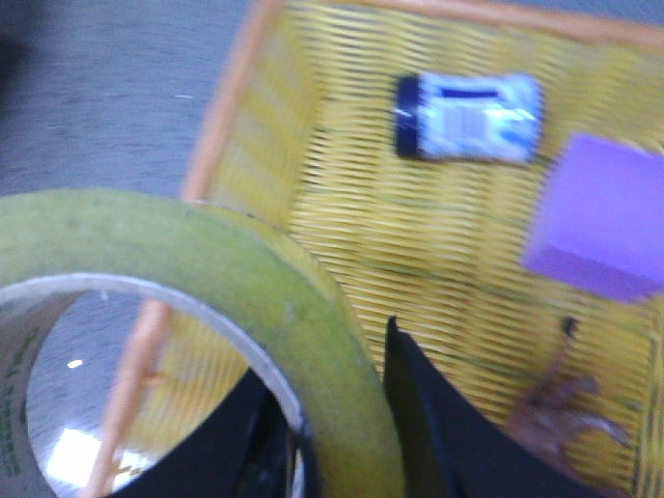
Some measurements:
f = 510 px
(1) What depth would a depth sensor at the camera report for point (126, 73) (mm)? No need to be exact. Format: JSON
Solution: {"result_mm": 365}
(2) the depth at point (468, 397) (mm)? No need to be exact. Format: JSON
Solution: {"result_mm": 286}
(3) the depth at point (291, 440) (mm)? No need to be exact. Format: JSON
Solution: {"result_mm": 93}
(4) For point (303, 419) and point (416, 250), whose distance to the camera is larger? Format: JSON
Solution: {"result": "point (416, 250)"}
